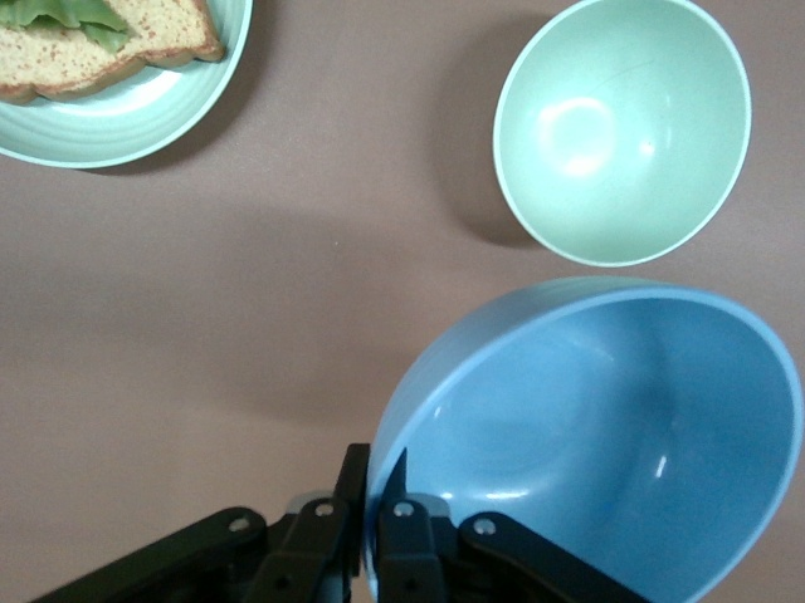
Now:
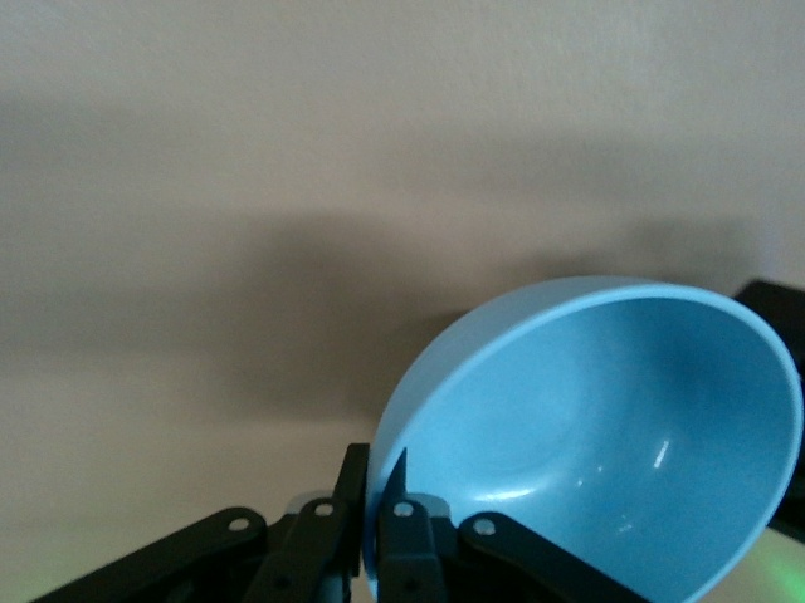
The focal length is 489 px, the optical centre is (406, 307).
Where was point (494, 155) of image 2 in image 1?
hidden
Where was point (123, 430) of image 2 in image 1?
out of view
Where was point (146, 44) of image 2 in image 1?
hidden
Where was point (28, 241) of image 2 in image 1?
hidden
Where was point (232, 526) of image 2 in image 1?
on the gripper
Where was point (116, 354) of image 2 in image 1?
out of view
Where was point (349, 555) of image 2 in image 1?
on the gripper
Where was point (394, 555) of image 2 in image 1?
on the gripper
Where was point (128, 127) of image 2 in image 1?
hidden
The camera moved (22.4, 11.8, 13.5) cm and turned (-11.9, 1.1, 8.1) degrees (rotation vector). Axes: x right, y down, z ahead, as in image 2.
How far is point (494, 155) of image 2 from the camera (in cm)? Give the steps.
Match in image 1: hidden, so can't triangulate
Depth ≈ 26.6 cm
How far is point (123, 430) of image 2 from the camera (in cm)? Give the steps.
Match in image 1: out of view, so can't triangulate
Depth ≈ 30.7 cm
